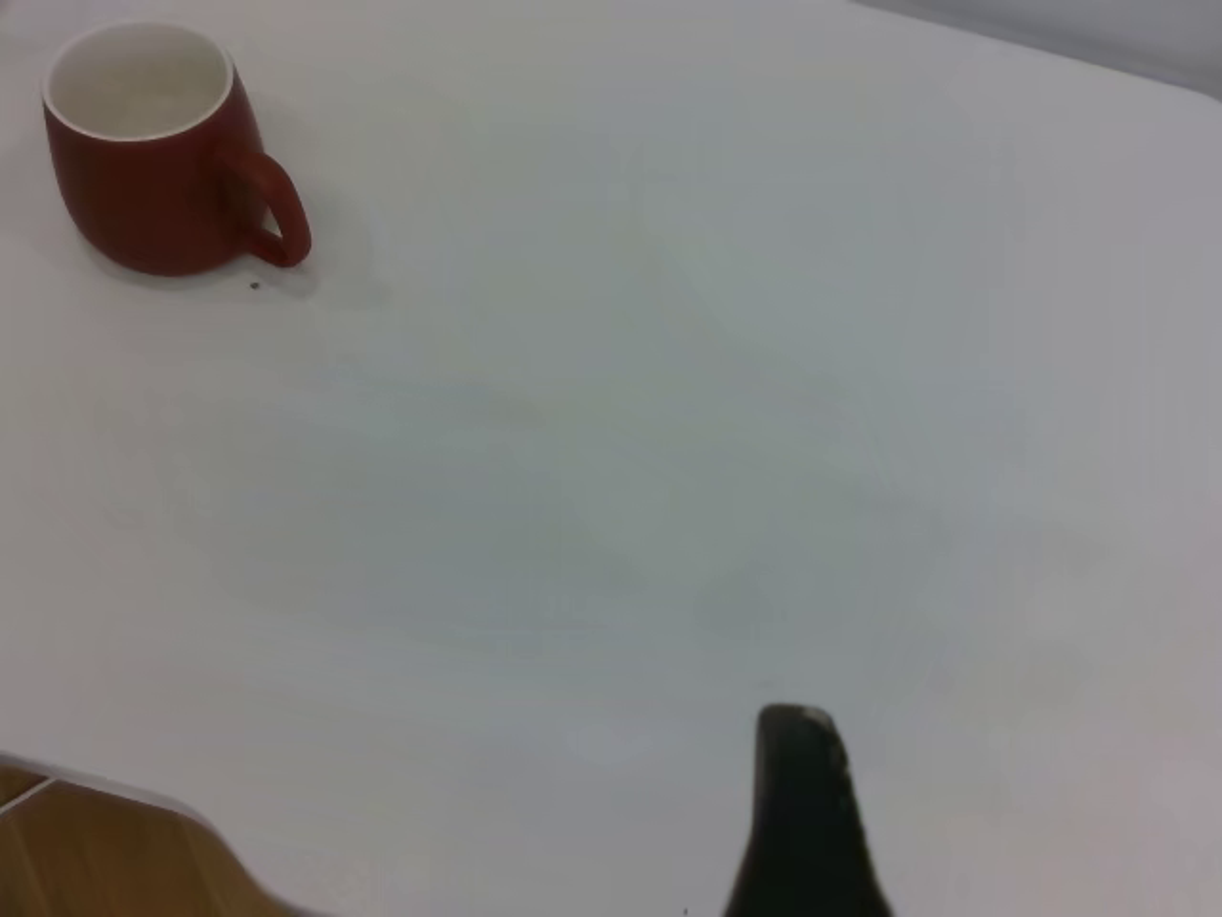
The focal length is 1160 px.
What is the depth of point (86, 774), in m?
0.448
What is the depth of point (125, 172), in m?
0.505
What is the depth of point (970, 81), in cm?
69.5
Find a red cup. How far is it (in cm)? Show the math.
Location: (167, 176)
Edge pixels: (67, 209), (252, 118)
Size in pixels = √((252 − 67)² + (209 − 118)²) = 206 px
Real size ≈ 9.4 cm
Distance from the camera = focal length × real size / size in pixels = 1160 × 9.4 / 206 = 52.9 cm
